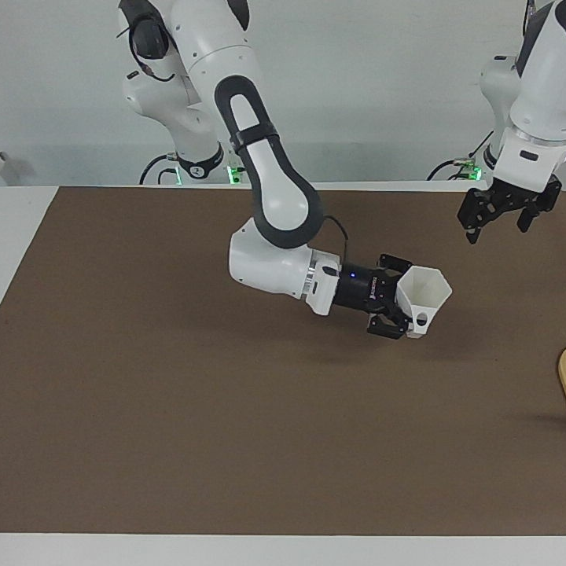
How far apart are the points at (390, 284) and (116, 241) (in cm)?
69.8
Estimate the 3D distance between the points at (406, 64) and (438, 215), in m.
0.712
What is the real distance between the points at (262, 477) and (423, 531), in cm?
28.1
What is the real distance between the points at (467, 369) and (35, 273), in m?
0.953
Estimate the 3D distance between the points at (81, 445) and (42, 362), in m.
0.202
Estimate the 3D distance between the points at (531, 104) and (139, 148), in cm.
170.3
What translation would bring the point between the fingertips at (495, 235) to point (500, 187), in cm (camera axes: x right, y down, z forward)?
-2.5, -5.6, -10.3
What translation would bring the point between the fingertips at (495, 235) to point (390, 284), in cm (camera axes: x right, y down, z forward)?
-16.4, 7.7, 4.3
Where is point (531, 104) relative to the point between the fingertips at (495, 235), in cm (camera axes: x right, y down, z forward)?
-2.4, -12.9, -21.3
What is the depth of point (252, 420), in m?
0.886
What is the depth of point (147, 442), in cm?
86.0
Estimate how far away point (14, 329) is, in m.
0.986
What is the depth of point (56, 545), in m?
0.766
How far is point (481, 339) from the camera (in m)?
0.998
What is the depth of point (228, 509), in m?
0.798
